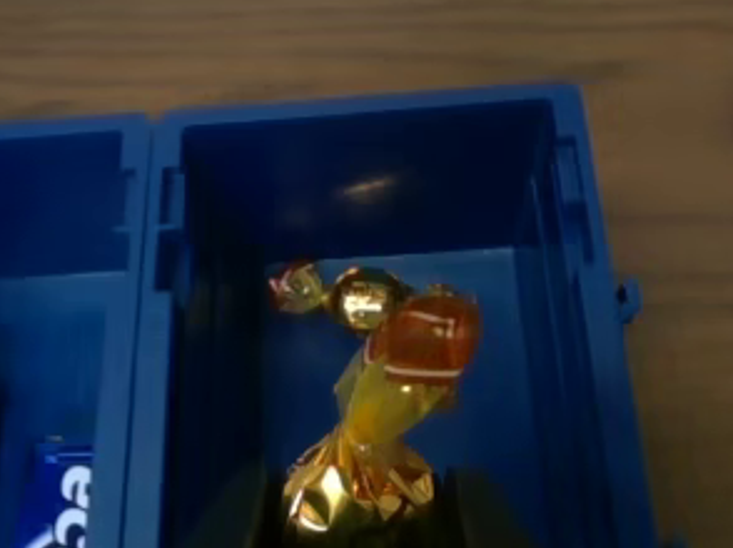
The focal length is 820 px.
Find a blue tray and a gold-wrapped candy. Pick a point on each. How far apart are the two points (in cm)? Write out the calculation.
Blue tray: at (430, 185), depth ≈ 21.9 cm
Gold-wrapped candy: at (360, 486), depth ≈ 8.4 cm
Difference across the image ≈ 4.0 cm
Depth difference = 21.9 - 8.4 = 13.5 cm
Distance = √(difference across the image² + depth difference²) = √(4.0² + 13.5²) = 14.1 cm
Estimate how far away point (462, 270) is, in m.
0.253
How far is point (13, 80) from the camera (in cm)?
30.0
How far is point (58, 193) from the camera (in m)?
0.213
